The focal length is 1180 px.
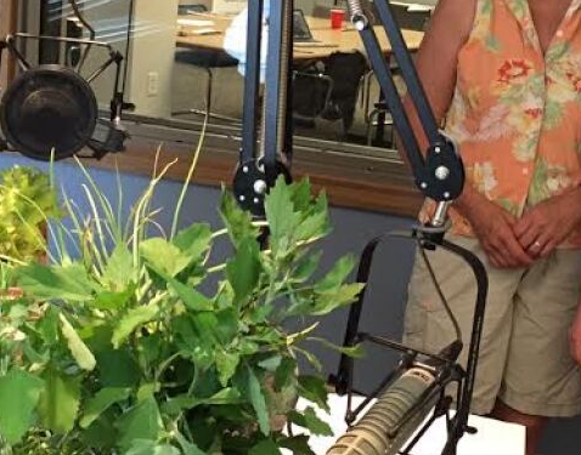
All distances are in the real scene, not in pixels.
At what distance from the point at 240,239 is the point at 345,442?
245 millimetres

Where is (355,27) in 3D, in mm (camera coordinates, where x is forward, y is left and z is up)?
(1099, -61, 188)

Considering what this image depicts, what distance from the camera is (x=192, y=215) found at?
278 cm

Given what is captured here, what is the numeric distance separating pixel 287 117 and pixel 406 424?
32 cm

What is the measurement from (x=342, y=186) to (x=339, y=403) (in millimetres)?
1151

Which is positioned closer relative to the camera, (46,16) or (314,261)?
(314,261)

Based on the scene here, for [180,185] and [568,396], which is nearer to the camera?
[568,396]

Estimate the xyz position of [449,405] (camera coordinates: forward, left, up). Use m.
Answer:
(1.21, -0.16, -0.18)

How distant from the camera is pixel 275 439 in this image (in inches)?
36.0

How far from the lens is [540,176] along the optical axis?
2029 mm

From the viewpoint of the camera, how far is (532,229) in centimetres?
200

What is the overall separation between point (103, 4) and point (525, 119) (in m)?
1.26

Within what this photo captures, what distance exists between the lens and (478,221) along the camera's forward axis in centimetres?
202

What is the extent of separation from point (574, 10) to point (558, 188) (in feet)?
1.02

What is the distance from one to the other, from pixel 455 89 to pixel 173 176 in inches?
36.2

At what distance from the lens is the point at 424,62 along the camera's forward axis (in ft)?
6.82

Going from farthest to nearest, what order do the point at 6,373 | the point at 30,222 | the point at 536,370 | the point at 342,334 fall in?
the point at 342,334 → the point at 536,370 → the point at 30,222 → the point at 6,373

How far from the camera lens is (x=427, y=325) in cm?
212

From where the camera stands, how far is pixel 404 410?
1.12m

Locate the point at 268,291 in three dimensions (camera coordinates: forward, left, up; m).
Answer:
(0.91, 0.02, -0.05)

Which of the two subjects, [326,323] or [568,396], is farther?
[326,323]

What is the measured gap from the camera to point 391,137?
2.62 m

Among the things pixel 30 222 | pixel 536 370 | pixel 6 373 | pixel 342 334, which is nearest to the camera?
pixel 6 373
